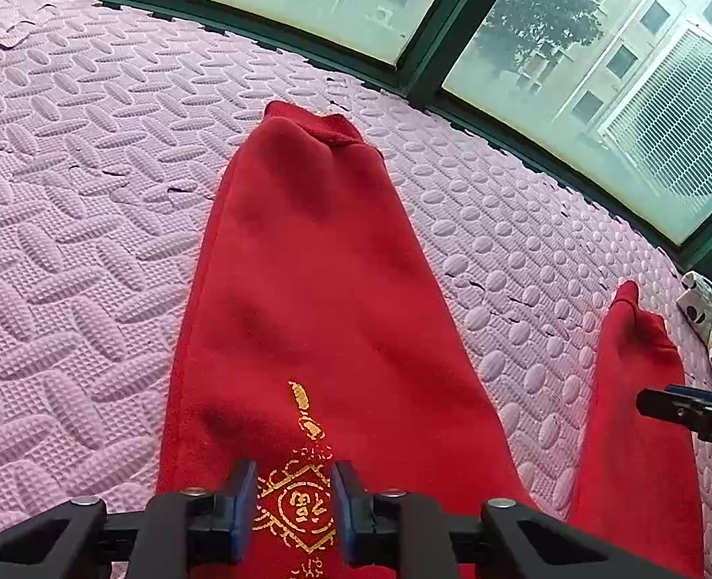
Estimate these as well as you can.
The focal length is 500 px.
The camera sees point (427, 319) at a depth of 25.2 centimetres.
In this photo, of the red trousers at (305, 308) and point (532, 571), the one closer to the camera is point (532, 571).
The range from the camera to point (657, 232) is 74.2 centimetres.
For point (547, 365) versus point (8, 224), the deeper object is point (547, 365).
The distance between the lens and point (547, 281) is 39.2 centimetres.
